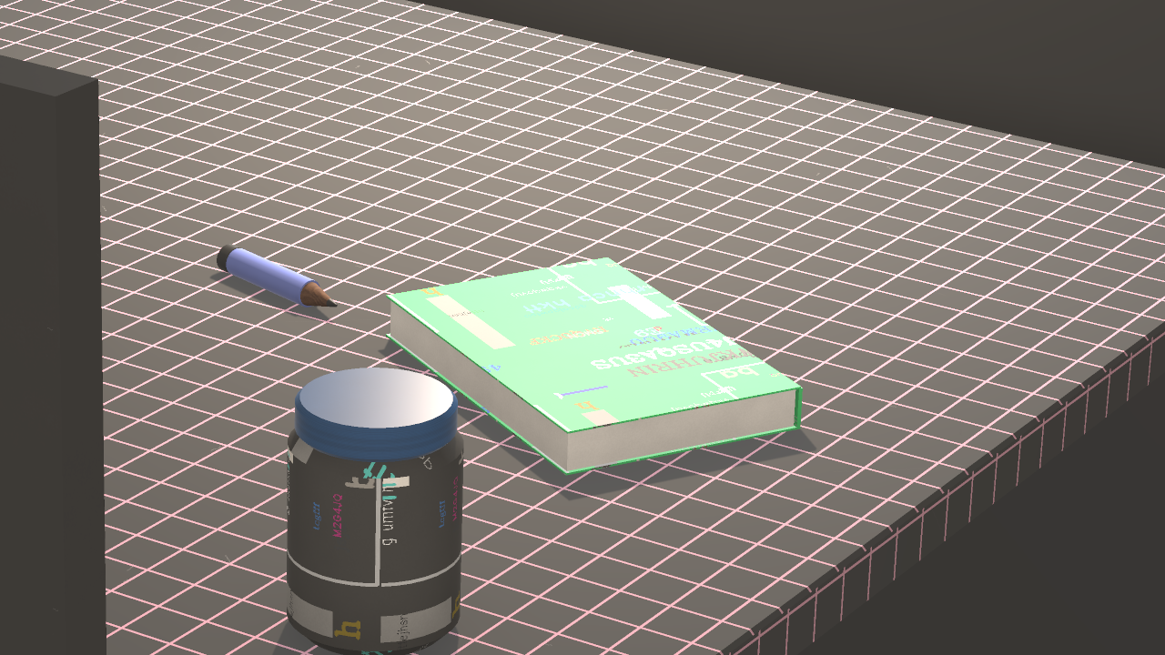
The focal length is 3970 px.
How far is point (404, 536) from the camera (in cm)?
160.6
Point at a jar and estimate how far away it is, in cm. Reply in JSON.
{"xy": [374, 512], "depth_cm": 159.9}
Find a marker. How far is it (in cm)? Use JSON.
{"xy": [272, 277], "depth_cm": 199.1}
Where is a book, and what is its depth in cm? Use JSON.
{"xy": [592, 365], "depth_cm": 187.0}
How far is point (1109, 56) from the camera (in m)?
2.21
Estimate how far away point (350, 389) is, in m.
1.62
